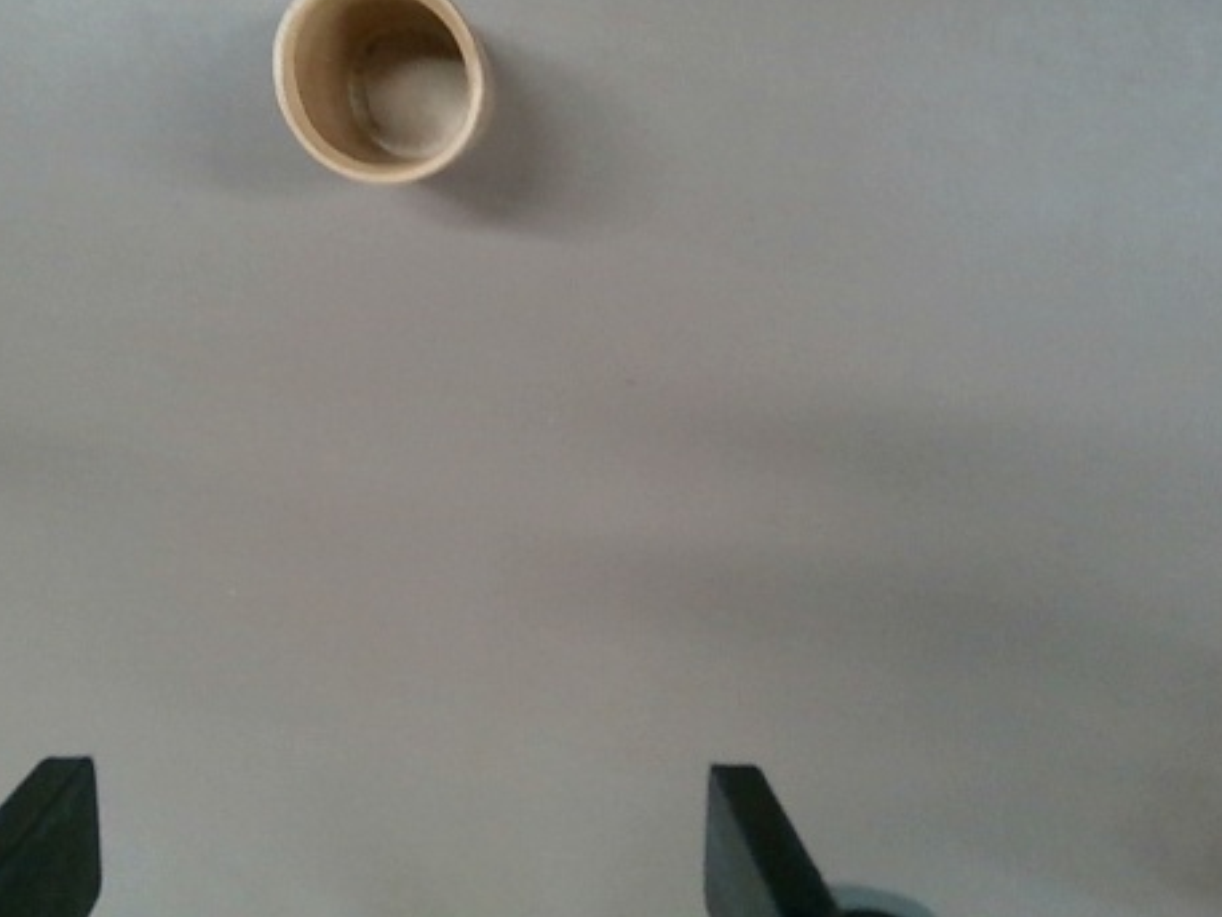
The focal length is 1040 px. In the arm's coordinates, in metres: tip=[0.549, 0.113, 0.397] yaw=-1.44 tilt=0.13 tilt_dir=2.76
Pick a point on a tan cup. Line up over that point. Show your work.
Tan cup: at (378, 57)
Spot straight below the gripper: (502, 353)
Gap right in the picture ≈ -0.059 m
Gap up in the picture ≈ 0.148 m
Picture right, in the arm's axes = (cos(yaw), sin(yaw)) = (cos(-1.44), sin(-1.44)) = (0.130, -0.991)
Picture up, in the arm's axes = (-sin(yaw), cos(yaw)) = (0.991, 0.130)
Move = gap right · picture right + gap up · picture up = -0.059 · (0.130, -0.991) + 0.148 · (0.991, 0.130) = (0.139, 0.078) m
New position = tip + move = (0.549, 0.113) + (0.139, 0.078) = (0.688, 0.191) m
Distance to move = √(0.139² + 0.078²) = 0.159 m
Lined up before moving (within 0.02 m)? 0.159 ≥ 0.02, so no
